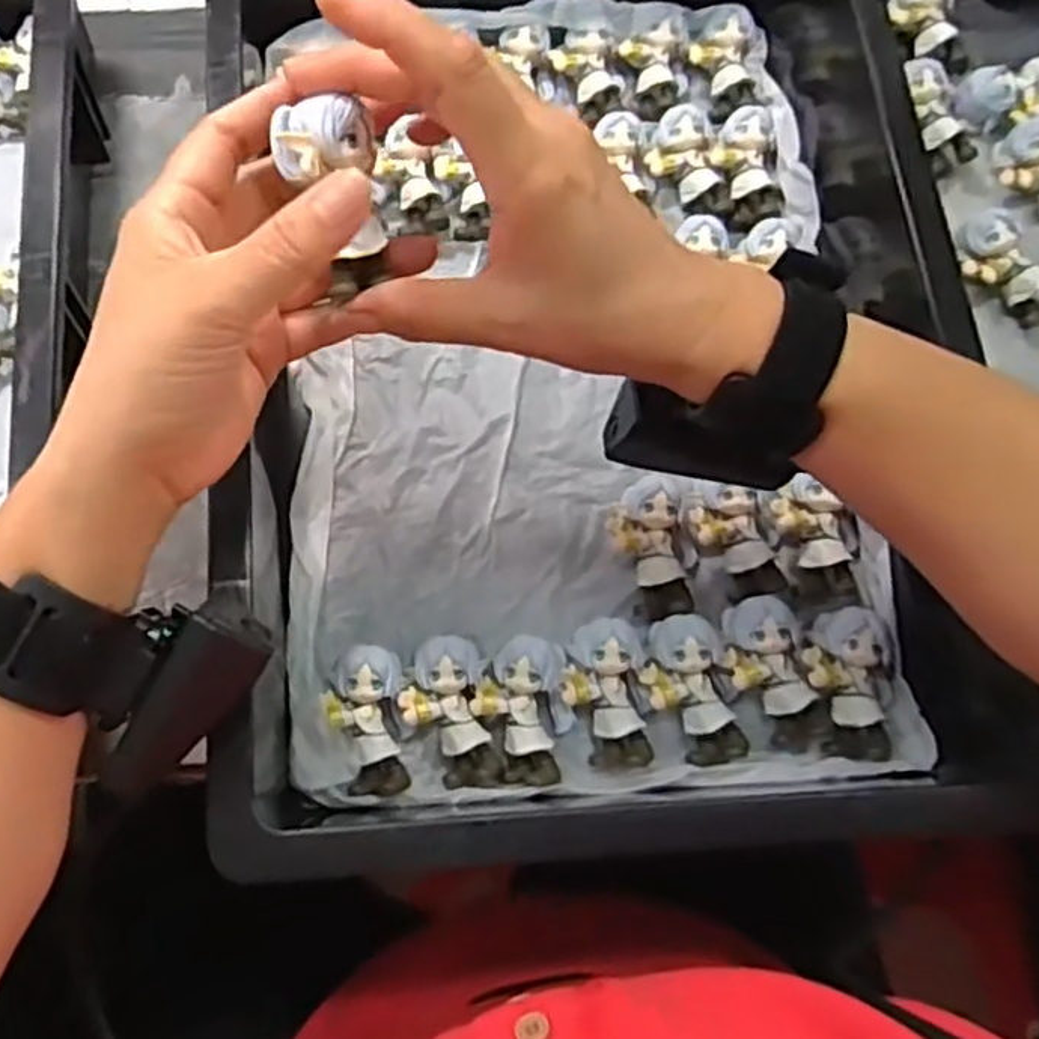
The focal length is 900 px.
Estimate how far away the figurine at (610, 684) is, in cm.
39.0
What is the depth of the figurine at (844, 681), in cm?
38.6
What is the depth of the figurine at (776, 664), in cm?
39.1
